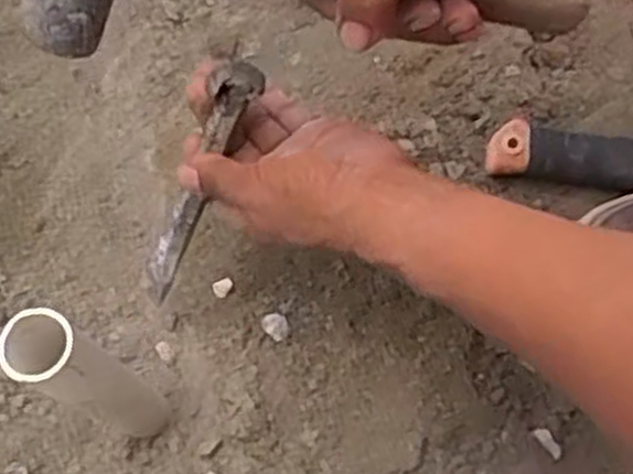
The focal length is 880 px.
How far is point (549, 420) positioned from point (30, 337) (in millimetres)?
314

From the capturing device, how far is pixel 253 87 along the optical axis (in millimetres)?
456

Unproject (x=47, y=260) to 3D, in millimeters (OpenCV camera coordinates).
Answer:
(-185, 16, 598)

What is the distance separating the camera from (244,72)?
17.84 inches

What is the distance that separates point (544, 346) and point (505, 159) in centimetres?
26.3

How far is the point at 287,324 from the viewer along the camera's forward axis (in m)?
0.569

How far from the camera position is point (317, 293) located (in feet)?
1.868

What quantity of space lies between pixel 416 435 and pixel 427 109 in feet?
0.772

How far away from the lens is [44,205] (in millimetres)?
617

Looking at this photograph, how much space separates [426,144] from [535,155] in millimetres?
73

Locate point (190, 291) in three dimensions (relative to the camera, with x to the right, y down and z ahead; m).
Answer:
(-0.086, 0.037, 0.594)

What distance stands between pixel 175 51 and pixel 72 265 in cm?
19.0

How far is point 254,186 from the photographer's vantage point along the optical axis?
43.9 centimetres

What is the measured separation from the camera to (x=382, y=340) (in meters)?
0.543

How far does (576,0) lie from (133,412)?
1.186 ft

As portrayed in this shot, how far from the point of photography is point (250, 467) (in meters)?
0.529

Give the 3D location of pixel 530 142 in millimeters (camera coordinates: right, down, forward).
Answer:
(141, -63, 589)

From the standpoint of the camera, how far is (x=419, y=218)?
0.409 meters
